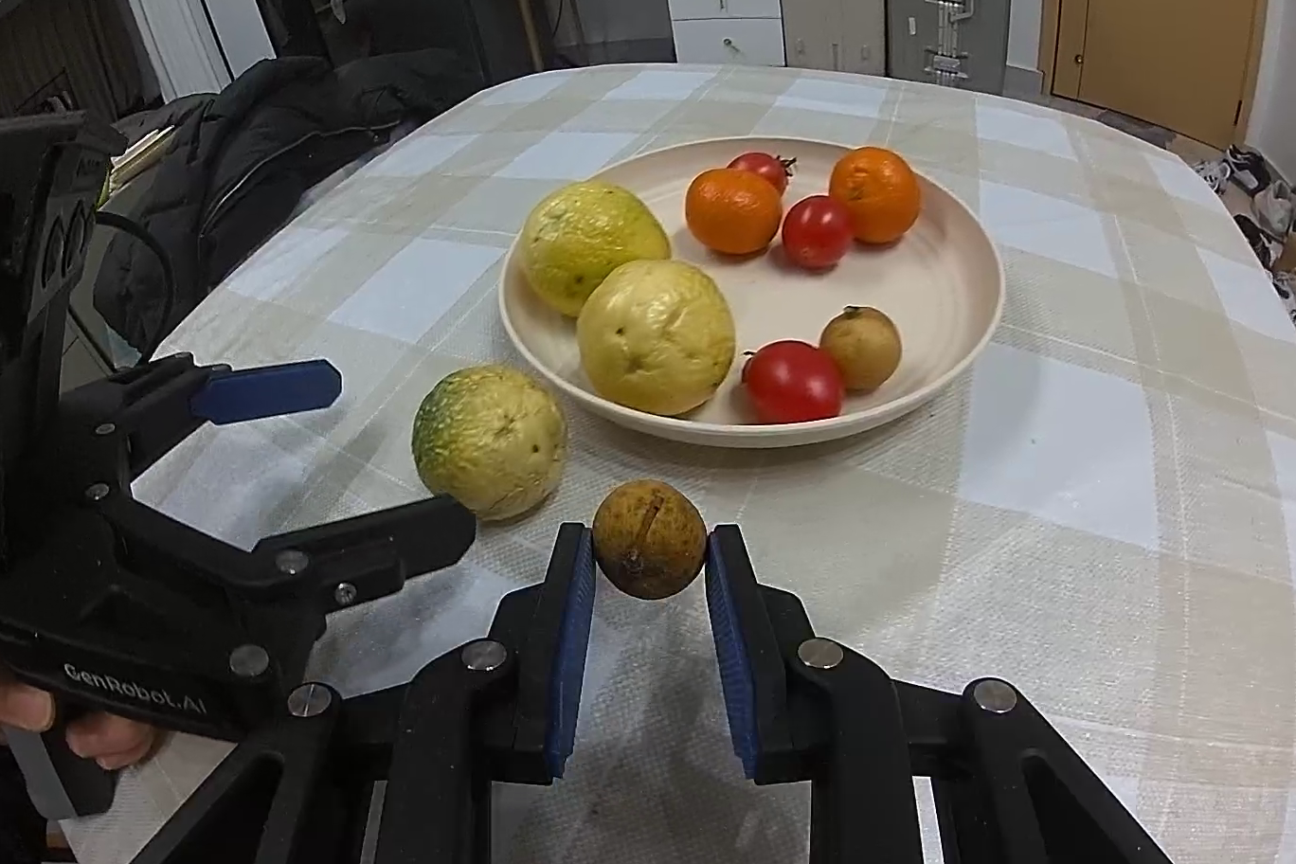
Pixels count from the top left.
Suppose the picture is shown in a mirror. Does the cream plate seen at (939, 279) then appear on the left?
yes
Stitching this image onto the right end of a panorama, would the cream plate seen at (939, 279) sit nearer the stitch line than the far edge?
no
